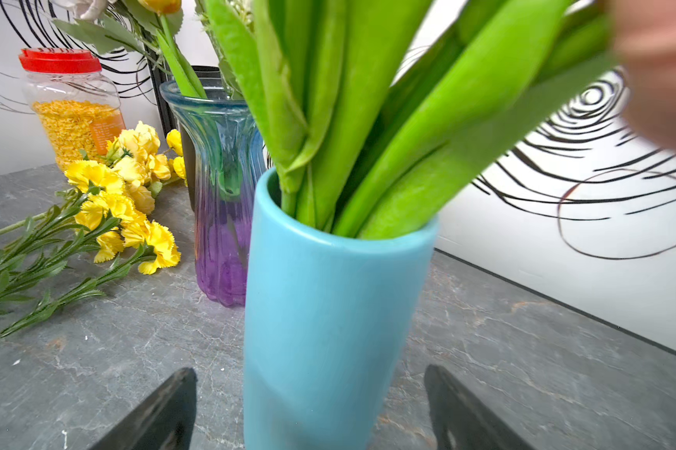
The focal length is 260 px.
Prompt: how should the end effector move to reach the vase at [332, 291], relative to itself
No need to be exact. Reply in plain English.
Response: 1 cm to the right, 3 cm up and 1 cm forward in the hand's frame.

